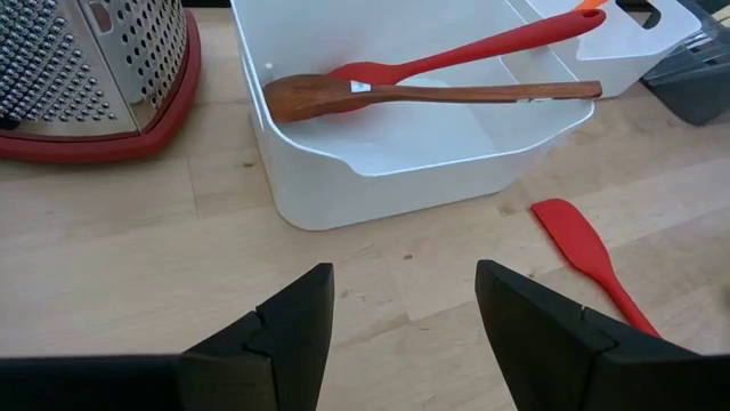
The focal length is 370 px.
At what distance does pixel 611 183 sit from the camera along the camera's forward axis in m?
0.314

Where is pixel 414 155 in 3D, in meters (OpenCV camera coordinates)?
(0.035, -0.040, 0.278)

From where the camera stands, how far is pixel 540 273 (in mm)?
246

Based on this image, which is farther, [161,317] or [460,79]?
[460,79]

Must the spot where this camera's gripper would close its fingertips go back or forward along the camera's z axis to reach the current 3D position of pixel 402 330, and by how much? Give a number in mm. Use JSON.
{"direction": "forward", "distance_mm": 94}

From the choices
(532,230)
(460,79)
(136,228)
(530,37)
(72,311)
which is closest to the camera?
(72,311)

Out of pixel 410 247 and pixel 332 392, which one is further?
pixel 410 247

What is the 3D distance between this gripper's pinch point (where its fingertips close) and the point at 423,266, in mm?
122

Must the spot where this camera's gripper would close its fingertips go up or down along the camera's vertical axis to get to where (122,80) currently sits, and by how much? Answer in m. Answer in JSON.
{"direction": "up", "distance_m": 0.083}

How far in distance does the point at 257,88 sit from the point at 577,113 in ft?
0.647

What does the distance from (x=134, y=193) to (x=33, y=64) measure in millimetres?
74

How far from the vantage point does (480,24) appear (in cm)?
29.0

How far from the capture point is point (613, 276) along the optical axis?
0.253 metres

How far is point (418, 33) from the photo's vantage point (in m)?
0.286

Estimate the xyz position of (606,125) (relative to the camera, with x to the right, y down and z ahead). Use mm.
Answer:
(234, -83, 361)

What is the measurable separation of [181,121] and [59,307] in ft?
0.395

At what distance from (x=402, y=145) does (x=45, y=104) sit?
0.211 m

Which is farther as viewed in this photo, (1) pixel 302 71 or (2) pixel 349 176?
(1) pixel 302 71

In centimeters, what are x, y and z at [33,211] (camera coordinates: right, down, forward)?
(-17.6, 0.2, 19.2)

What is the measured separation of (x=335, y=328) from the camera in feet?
0.642

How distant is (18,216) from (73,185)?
0.028m

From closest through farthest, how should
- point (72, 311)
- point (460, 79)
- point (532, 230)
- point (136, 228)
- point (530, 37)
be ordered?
point (72, 311) → point (136, 228) → point (530, 37) → point (532, 230) → point (460, 79)

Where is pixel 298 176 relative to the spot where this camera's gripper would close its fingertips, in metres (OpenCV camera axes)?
(-0.043, -0.034, 0.064)

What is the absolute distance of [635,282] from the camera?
26.0 cm

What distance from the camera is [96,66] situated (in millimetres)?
171

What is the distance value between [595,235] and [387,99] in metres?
0.183

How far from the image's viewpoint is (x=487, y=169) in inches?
9.06
